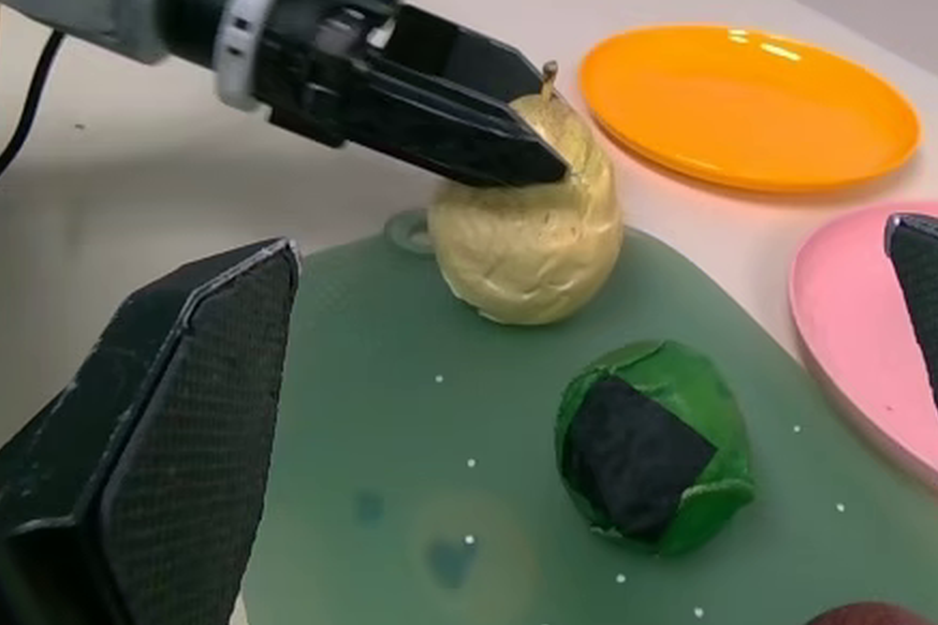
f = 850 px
Check whether the width of the green-and-black ball at pixel 653,447 is under 2.6 centimeters.
1. Yes
2. No
2
